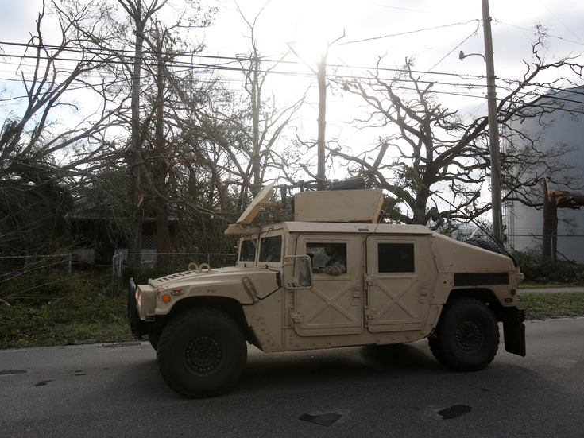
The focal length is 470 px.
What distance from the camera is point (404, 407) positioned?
195 inches

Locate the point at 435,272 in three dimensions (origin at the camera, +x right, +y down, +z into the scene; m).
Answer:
(1.86, 0.69, 6.23)

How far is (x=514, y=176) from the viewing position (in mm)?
22333

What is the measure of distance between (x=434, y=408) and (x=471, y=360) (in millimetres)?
1594

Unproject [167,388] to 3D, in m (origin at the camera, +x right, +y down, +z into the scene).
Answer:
(-1.45, 1.96, 5.44)

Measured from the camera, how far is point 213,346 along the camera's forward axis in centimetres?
513

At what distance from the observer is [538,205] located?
23.0m

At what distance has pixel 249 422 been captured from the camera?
4448 millimetres

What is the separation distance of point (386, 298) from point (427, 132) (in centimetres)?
1690

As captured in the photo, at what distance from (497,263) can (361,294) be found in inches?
86.9

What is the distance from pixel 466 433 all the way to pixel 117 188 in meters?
11.0

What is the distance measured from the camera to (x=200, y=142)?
551 inches

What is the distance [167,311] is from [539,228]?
98.4ft

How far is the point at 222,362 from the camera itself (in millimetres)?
5138

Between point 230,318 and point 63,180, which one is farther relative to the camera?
point 63,180

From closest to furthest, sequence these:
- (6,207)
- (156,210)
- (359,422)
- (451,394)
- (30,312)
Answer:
1. (359,422)
2. (451,394)
3. (30,312)
4. (6,207)
5. (156,210)

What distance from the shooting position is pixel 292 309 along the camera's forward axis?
543 cm

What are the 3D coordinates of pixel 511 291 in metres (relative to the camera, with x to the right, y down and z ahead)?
(3.04, 1.00, 6.70)

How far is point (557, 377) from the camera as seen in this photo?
6.10 metres

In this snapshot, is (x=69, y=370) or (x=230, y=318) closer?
(x=230, y=318)

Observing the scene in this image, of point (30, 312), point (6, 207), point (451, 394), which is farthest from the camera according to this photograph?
point (6, 207)

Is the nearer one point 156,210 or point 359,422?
point 359,422

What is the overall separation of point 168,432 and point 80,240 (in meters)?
9.47
